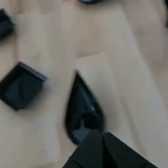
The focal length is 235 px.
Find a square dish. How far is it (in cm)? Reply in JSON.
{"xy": [20, 85], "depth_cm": 33.2}
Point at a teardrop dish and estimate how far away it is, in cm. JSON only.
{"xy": [82, 110], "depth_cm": 28.5}
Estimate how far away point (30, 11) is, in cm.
42.1
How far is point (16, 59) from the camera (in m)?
0.371
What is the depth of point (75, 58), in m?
0.345
